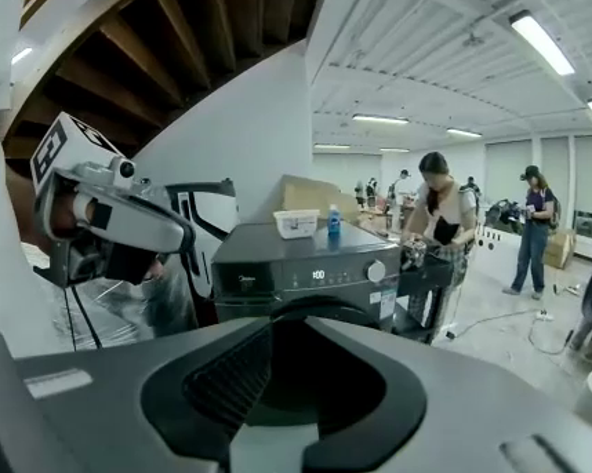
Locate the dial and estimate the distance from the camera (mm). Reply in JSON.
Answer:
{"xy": [377, 270], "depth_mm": 618}

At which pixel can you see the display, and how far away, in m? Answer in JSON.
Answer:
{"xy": [319, 276], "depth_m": 0.603}

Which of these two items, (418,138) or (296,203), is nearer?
(296,203)

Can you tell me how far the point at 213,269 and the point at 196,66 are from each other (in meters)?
1.511

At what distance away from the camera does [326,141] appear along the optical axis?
190.70 inches

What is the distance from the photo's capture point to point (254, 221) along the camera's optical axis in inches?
79.30

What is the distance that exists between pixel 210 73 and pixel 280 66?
26.55 inches

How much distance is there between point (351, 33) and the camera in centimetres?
158.8

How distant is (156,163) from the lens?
1.660 metres

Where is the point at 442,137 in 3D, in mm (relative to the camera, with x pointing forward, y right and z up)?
(4269, 3687, 2395)

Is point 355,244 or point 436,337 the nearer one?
point 355,244

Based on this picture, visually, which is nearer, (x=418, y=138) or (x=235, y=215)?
(x=235, y=215)

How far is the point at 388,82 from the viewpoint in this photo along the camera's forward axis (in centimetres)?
259.2

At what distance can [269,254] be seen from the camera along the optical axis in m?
0.622

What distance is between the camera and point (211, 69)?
142.7cm

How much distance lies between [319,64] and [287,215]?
213.5 cm

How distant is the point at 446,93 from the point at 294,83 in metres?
2.905

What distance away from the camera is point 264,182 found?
6.342ft

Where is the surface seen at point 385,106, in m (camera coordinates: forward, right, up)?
(3.675, 1.898, 2.654)
